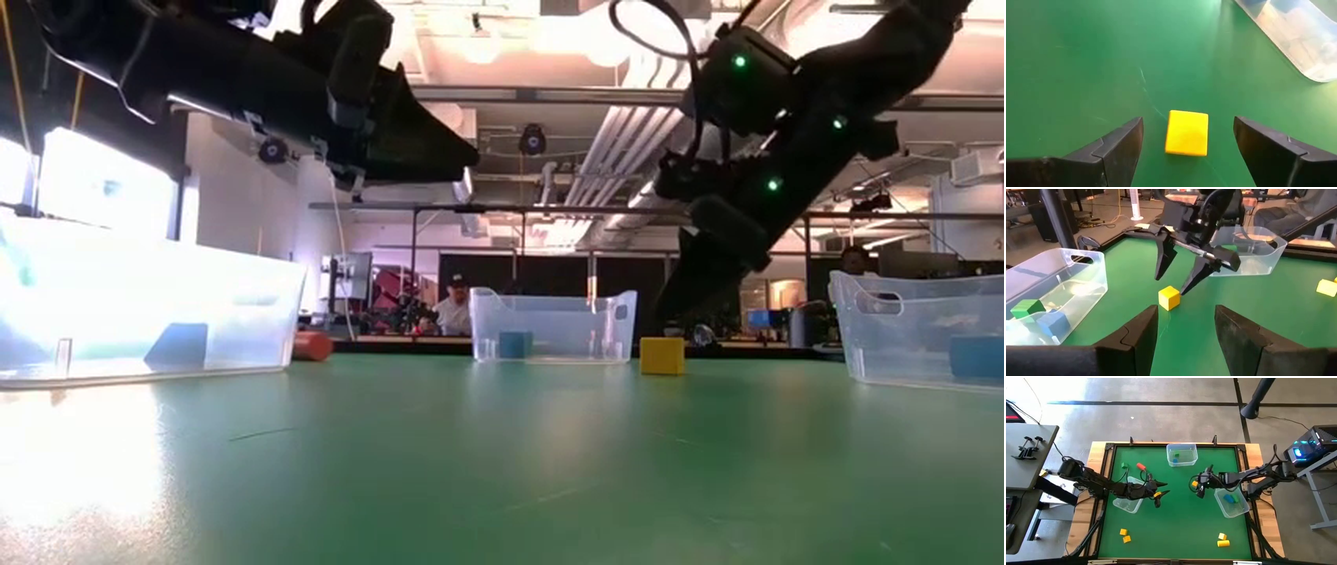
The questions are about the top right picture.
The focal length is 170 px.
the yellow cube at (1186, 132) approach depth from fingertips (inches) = 0.5
